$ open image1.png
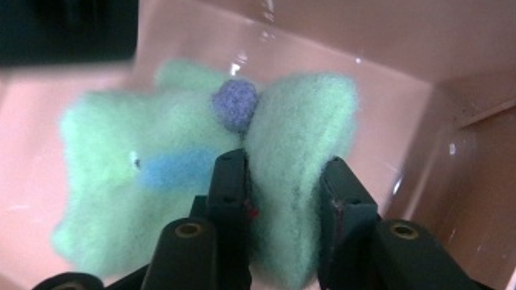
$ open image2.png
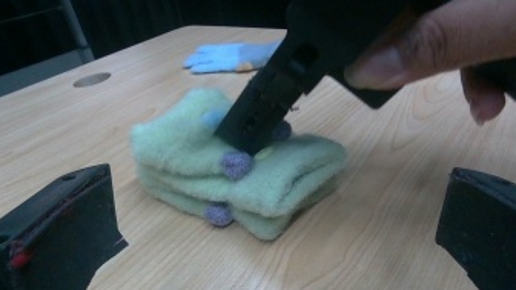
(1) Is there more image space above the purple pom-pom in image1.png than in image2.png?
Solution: no
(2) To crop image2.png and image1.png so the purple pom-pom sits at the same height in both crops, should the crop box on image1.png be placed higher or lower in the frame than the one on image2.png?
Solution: higher
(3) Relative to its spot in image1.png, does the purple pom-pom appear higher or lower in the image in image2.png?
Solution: lower
